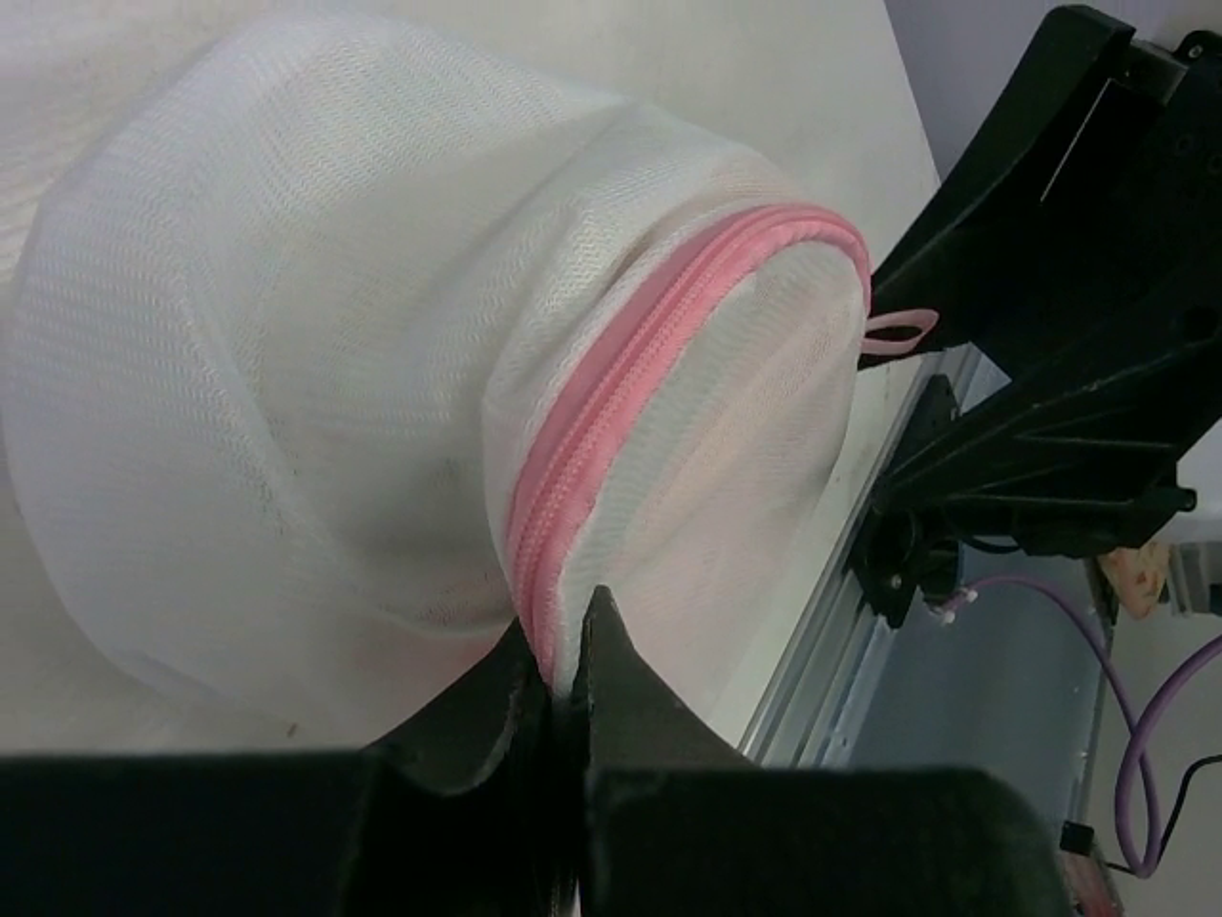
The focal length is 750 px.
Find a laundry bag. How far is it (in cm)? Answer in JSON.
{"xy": [569, 400], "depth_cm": 10.5}
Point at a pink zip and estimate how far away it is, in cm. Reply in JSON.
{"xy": [634, 354], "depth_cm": 10.7}
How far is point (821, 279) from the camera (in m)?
0.160
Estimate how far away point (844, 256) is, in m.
0.157
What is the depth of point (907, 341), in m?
0.235
